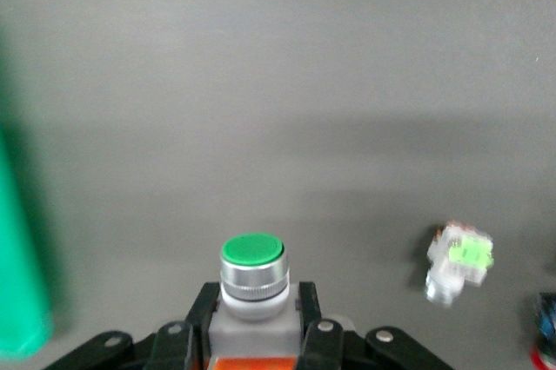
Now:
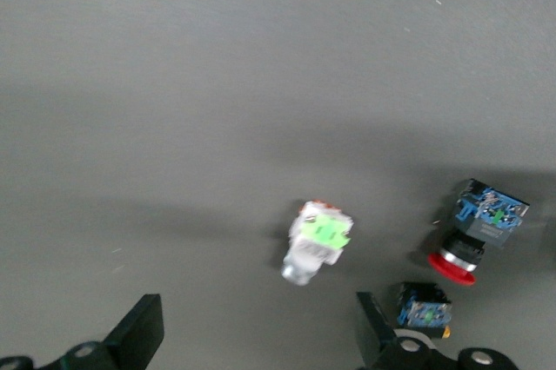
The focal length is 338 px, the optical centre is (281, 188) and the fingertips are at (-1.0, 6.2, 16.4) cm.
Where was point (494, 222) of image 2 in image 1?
out of view
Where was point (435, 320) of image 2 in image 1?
out of view
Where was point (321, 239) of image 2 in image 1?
[467, 261]
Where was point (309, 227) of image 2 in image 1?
[454, 250]
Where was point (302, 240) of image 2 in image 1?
[449, 263]
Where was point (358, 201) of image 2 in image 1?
[491, 221]
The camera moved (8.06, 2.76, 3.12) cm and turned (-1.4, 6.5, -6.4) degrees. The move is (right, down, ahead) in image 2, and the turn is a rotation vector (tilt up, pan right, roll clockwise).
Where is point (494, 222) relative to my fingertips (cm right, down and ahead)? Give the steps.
Same point in image 1: out of view, so can't triangulate
Depth ≈ 24.7 cm
Right of the camera ≈ 15.8 cm
Down from the camera ≈ 2.5 cm
From the fingertips = (right, down, depth) − fingertips = (15.8, 2.5, 24.7) − (-1.0, 6.2, 16.4) = (16.8, -3.7, 8.3) cm
Would closing now pinch that exact spot? no
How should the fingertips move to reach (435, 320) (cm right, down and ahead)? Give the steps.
Same point in image 1: out of view, so can't triangulate
Depth ≈ 28.4 cm
Right of the camera ≈ 13.1 cm
Down from the camera ≈ 11.2 cm
From the fingertips = (right, down, depth) − fingertips = (13.1, 11.2, 28.4) − (-1.0, 6.2, 16.4) = (14.1, 5.0, 12.0) cm
Would closing now pinch that exact spot? no
